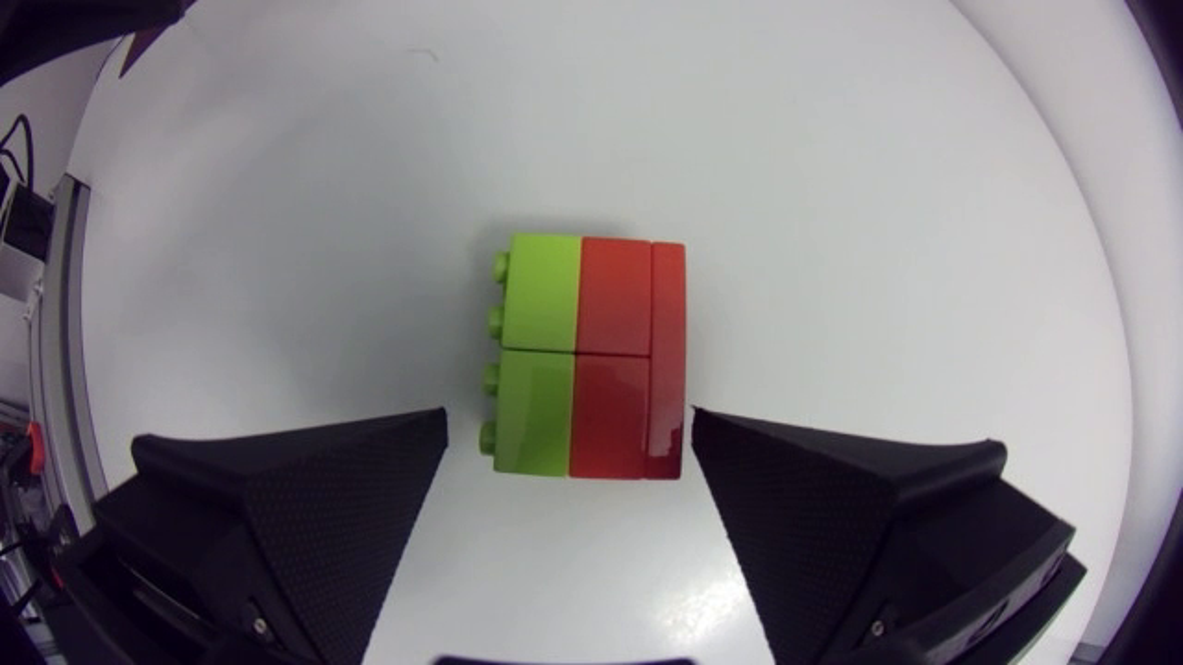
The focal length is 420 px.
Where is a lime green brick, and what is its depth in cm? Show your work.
Position in the image: (531, 379)
Edges: (522, 472), (530, 352)
Span in pixels = sqrt((530 - 522)**2 + (472 - 352)**2) = 120 px
Actual span ~ 3.1 cm
Depth = focal length * actual span / span in pixels = 420 * 3.1 / 120 = 10.8 cm
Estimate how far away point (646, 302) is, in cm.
10.9
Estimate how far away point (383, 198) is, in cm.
14.9
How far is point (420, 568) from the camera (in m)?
0.120
